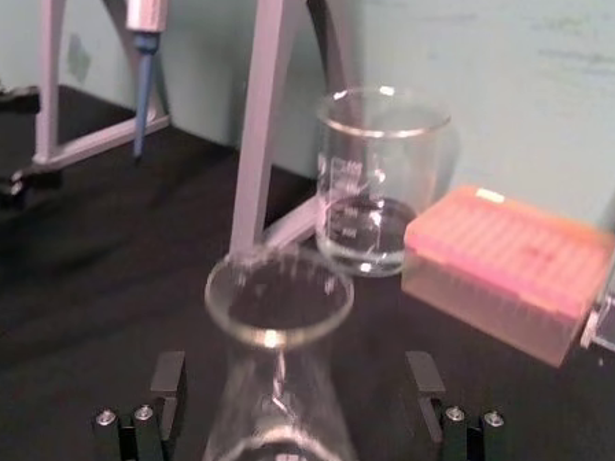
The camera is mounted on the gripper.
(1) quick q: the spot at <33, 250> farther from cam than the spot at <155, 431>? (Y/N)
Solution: Y
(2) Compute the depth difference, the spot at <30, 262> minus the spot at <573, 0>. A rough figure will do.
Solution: 8 cm
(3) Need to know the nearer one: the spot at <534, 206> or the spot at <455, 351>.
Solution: The spot at <455, 351>
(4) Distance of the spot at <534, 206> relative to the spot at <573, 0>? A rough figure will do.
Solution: 14 cm
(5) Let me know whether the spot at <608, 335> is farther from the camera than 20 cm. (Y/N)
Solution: Y
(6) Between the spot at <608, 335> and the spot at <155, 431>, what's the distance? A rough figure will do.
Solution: 32 cm
